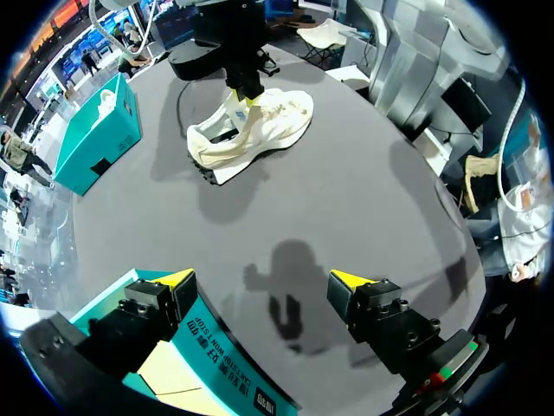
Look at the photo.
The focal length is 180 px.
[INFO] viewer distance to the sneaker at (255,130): 289 millimetres
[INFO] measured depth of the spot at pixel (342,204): 322 millimetres
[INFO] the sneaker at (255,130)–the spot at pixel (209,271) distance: 253 millimetres
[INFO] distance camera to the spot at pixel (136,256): 299 millimetres
